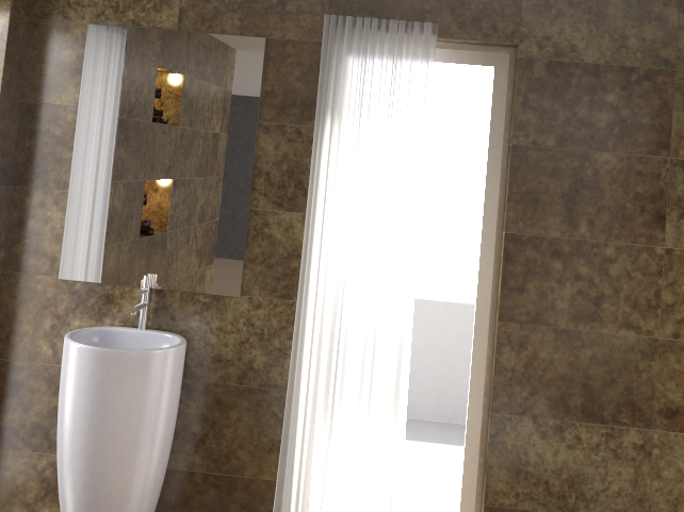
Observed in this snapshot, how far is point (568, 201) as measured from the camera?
3.71m

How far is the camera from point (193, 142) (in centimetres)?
384

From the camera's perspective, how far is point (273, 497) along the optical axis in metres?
3.95

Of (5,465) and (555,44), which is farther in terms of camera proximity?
(5,465)

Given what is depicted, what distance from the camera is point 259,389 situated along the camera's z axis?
3914 mm

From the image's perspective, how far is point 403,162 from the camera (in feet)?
12.2

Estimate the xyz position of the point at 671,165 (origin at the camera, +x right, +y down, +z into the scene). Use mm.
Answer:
(1324, -359, 3653)

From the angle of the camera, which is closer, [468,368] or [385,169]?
[385,169]

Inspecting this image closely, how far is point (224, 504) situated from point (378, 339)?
0.91 meters

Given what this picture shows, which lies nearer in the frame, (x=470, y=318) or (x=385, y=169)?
(x=385, y=169)

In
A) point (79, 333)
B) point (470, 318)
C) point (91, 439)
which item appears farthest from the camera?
point (470, 318)

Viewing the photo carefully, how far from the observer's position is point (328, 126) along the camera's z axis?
3773mm

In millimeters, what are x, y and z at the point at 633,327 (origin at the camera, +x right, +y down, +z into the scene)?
(1157, 277, 3731)

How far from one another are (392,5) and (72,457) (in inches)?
83.1

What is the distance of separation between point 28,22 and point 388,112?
5.18ft

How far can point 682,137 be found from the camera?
3637 mm

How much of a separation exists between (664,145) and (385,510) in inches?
71.5

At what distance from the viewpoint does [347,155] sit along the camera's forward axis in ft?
12.3

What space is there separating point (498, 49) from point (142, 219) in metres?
1.65

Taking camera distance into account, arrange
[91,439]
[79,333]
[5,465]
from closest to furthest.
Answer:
[91,439] < [79,333] < [5,465]

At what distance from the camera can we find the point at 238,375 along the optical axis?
12.9 ft

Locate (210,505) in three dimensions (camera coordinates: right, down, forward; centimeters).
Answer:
(-53, 98, 398)

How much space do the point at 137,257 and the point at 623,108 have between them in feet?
6.84
